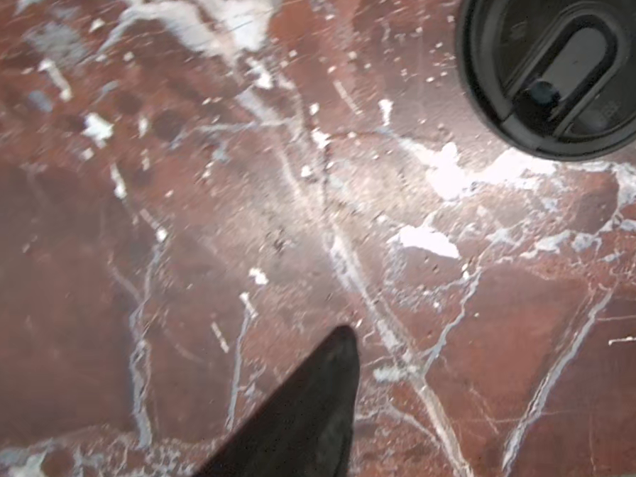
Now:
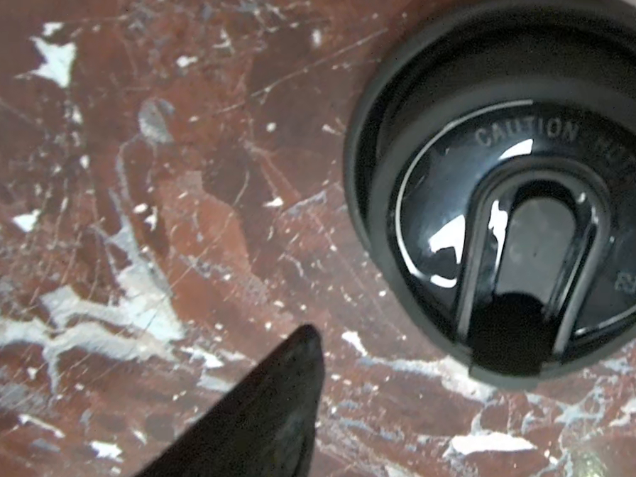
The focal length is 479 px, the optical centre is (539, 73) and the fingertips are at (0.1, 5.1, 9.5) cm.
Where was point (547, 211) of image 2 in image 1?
[594, 39]
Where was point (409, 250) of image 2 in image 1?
[504, 30]
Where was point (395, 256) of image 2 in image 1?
[496, 28]
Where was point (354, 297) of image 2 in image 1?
[409, 74]
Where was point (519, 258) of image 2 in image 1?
[565, 60]
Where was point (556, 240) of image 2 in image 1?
[590, 60]
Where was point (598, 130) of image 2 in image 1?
out of view
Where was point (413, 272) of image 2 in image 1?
[498, 45]
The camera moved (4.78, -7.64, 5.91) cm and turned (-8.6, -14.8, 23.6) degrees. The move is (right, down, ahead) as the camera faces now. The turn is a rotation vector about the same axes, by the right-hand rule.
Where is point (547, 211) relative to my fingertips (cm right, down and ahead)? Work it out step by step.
In image 1: (594, 39)
Lens distortion: small
Without the rotation = (594, 39) rotated by (8.6, 14.8, -23.6) degrees = (690, -85)
Shift in y = -85 - 211 = -296 px
Pixels from centre = -85 - 73 = -158 px
Depth = (focal length · move down - pixels from centre · move ahead) / shift = (479 · (-7.64) - (-158) · 5.91) / (-296) = (-3659.56 - (-933.78)) / (-296) = -2725.78 / (-296) = 9.2 cm
Right of the camera ≈ 0.2 cm
Down from the camera ≈ 2.5 cm
From the fingertips = (right, down, depth) - fingertips = (0.2, 2.5, 9.2) - (0.1, 5.1, 9.5) = (0.1, -2.6, -0.3) cm
Would closing now pinch that exact spot? no
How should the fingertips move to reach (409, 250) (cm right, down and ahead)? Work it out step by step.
In image 1: (504, 30)
Lens distortion: small
Without the rotation = (504, 30) rotated by (8.6, 14.8, -23.6) degrees = (596, -50)
Shift in y = -50 - 250 = -300 px
Pixels from centre = -50 - 73 = -123 px
Depth = (focal length · move down - pixels from centre · move ahead) / shift = (479 · (-7.64) - (-123) · 5.91) / (-300) = (-3659.56 - (-726.93)) / (-300) = -2932.63 / (-300) = 9.8 cm
Right of the camera ≈ -2.6 cm
Down from the camera ≈ 3.4 cm
From the fingertips = (right, down, depth) - fingertips = (-2.6, 3.4, 9.8) - (0.1, 5.1, 9.5) = (-2.7, -1.7, 0.3) cm
Would closing now pinch that exact spot? maybe
